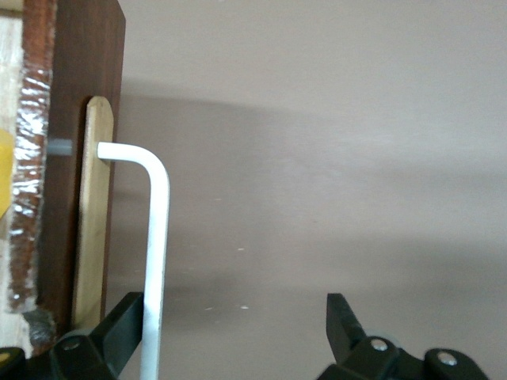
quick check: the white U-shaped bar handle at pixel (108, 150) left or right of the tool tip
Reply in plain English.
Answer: In this image, the white U-shaped bar handle at pixel (108, 150) sits on the gripper's left.
